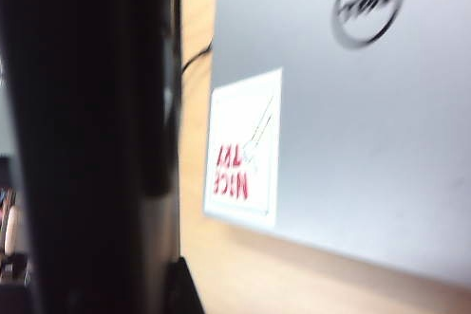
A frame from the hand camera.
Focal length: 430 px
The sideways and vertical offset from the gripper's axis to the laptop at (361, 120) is 79 millimetres right and 22 millimetres down.
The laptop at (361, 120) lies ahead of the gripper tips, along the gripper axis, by 98 millimetres.
